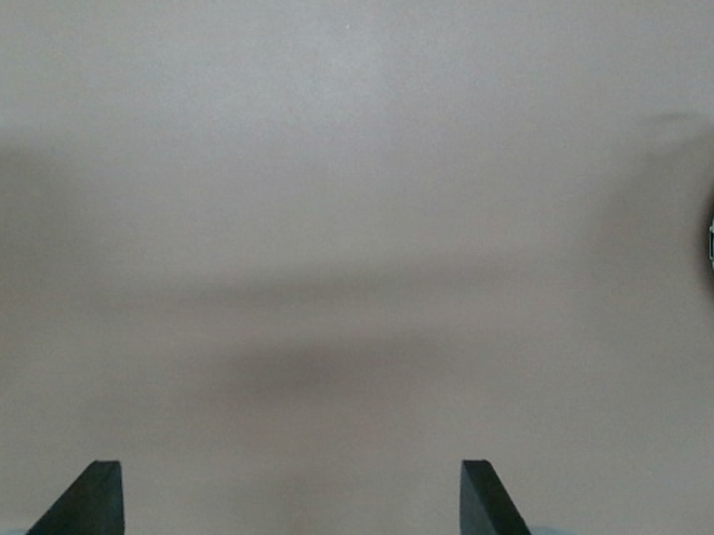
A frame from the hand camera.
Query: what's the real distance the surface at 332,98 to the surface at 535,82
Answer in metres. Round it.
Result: 0.20
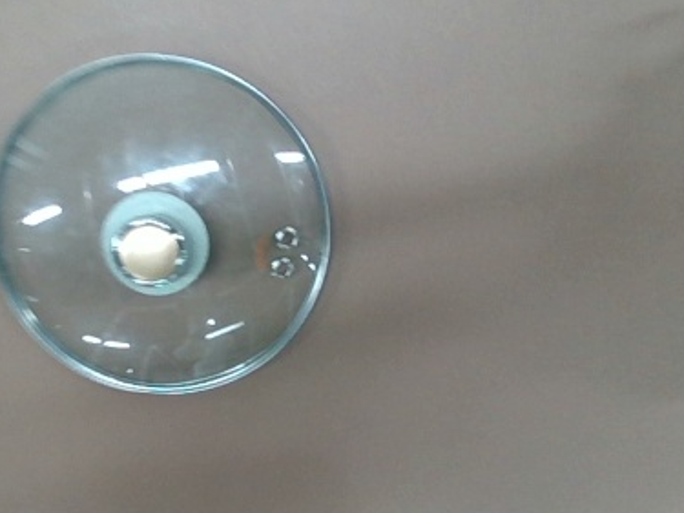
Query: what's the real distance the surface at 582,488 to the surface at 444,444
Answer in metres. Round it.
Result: 0.12
